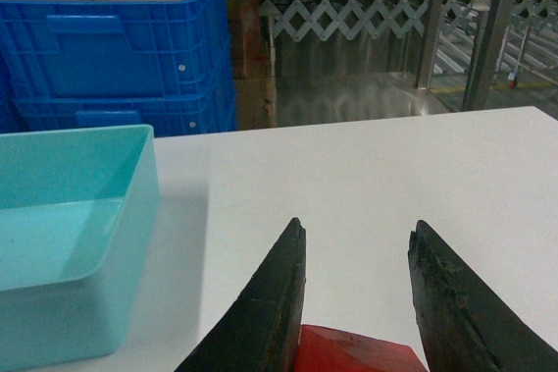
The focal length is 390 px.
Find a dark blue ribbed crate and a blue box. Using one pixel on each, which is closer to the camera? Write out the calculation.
Dark blue ribbed crate: pixel (66, 48), depth ≈ 61.5 cm
Blue box: pixel (79, 202), depth ≈ 49.3 cm
Compare the depths: 49.3 < 61.5
Answer: blue box
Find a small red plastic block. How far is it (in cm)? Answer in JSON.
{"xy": [328, 349], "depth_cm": 8.1}
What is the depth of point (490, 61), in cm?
109.7
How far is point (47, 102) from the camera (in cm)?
65.4
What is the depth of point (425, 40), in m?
1.438
